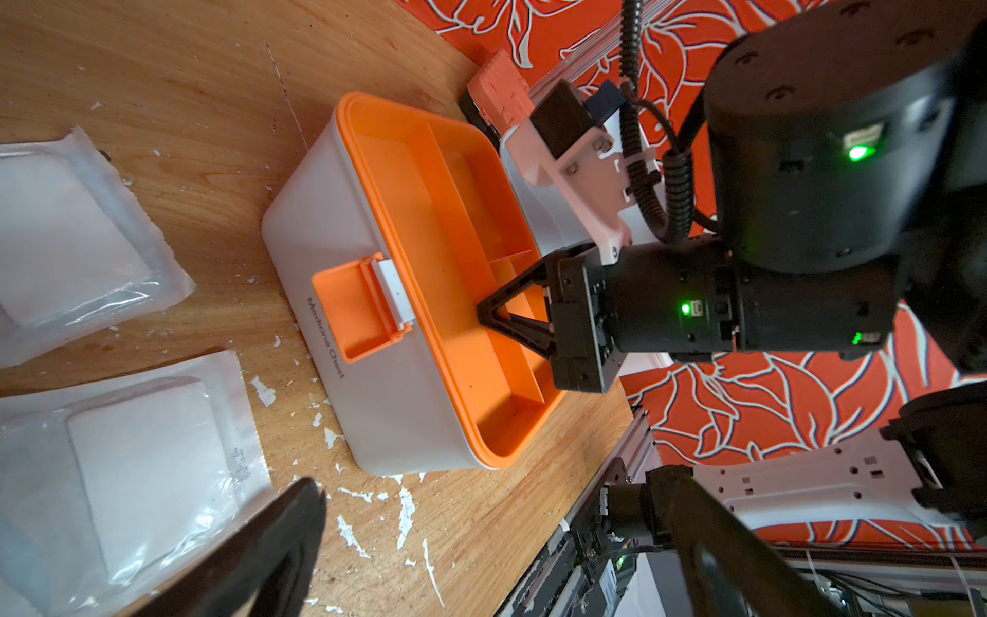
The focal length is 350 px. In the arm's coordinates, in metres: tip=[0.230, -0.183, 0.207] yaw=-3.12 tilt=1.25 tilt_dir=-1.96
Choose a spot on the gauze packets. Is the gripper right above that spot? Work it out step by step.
Gauze packets: pixel (134, 481)
Going straight down, the gripper lands at: (248, 522)
Gap right in the picture ≈ -0.057 m
Gap up in the picture ≈ 0.014 m
Picture right, in the arm's axes = (cos(yaw), sin(yaw)) = (cos(-3.12), sin(-3.12)) = (-1.000, -0.022)
Picture up, in the arm's axes = (-sin(yaw), cos(yaw)) = (0.022, -1.000)
Move = gap right × picture right + gap up × picture up = -0.057 × (-1.000, -0.022) + 0.014 × (0.022, -1.000) = (0.057, -0.013) m
Goal = tip + move = (0.230, -0.183) + (0.057, -0.013) = (0.287, -0.196) m
Length of the move = √(0.057² + (-0.013)²) = 0.058 m
Lined up (within 0.02 m)? 0.058 ≥ 0.02, so no
